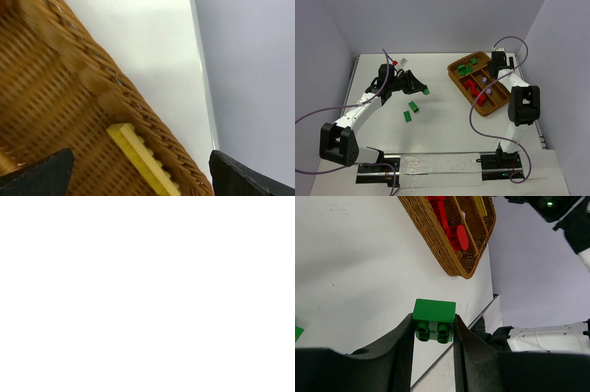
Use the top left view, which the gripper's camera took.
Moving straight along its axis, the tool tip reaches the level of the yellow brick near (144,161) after 0.037 meters.
